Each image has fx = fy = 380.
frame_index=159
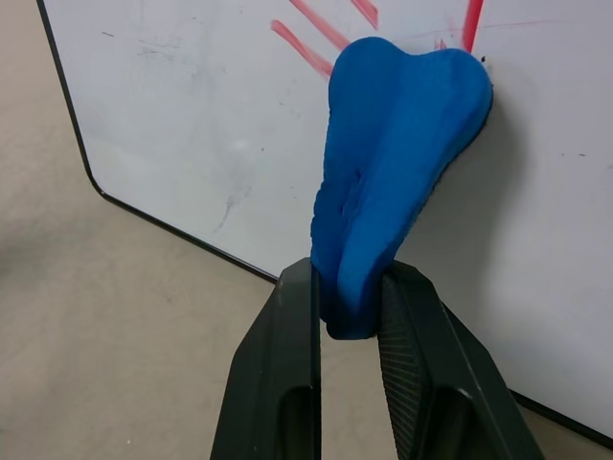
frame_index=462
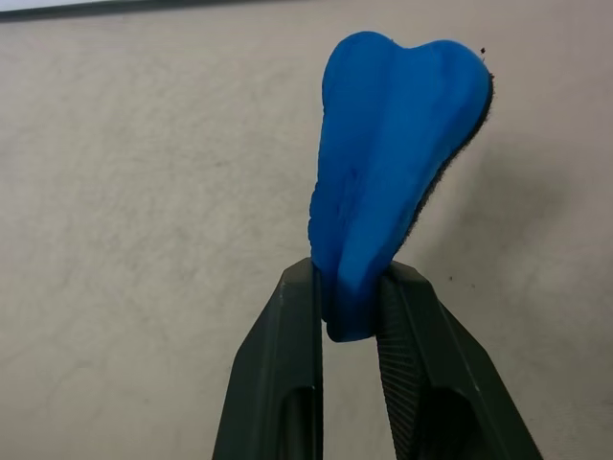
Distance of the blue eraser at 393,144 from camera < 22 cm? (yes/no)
yes
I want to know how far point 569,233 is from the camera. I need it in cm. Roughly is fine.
13 cm
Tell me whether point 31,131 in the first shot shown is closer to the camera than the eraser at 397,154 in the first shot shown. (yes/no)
no
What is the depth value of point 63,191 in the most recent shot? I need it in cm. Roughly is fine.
20 cm
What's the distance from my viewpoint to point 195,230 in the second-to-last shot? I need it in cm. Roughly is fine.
18 cm
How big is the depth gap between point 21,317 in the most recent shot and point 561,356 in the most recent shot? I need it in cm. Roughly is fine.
5 cm
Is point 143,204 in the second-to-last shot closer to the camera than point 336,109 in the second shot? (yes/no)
no
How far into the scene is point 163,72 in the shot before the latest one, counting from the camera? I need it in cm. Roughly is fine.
14 cm
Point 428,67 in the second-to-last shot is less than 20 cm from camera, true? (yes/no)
yes
